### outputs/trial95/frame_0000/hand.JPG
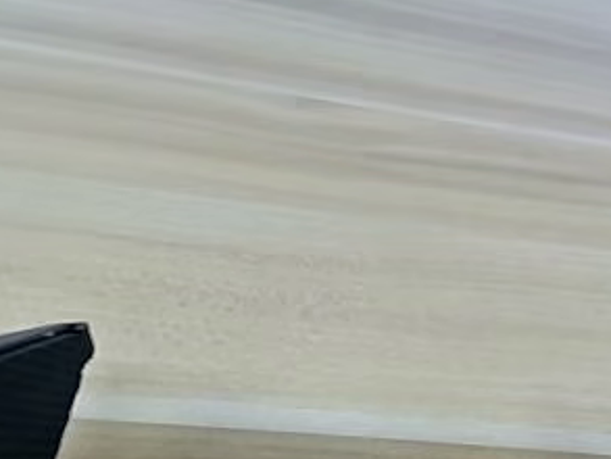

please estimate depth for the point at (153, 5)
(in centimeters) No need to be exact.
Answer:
24 cm.
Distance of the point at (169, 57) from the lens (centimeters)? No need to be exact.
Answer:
22 cm.
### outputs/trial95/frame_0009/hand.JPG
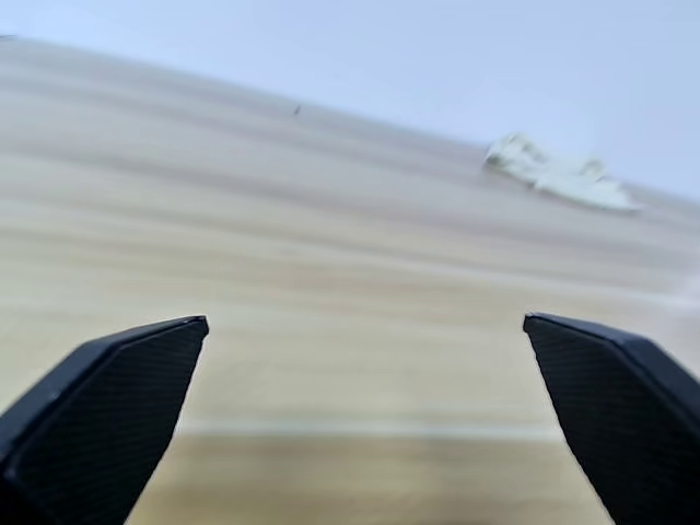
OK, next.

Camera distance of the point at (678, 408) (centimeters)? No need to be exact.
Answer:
5 cm.
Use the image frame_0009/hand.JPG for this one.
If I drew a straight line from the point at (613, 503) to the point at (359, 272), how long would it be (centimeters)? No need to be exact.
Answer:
16 cm.
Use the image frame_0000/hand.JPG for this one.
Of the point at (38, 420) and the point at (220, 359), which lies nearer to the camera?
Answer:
The point at (38, 420).
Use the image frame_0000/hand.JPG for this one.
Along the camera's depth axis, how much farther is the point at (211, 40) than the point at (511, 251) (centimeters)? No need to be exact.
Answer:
6 cm.
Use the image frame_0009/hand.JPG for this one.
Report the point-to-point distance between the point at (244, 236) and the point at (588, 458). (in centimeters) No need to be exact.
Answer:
20 cm.
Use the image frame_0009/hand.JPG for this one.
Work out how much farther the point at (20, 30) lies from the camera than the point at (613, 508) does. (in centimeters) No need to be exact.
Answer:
38 cm.
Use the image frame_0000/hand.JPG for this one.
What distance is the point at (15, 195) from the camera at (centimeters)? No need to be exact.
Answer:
16 cm.
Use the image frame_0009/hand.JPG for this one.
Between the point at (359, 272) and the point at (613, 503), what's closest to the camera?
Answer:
The point at (613, 503).
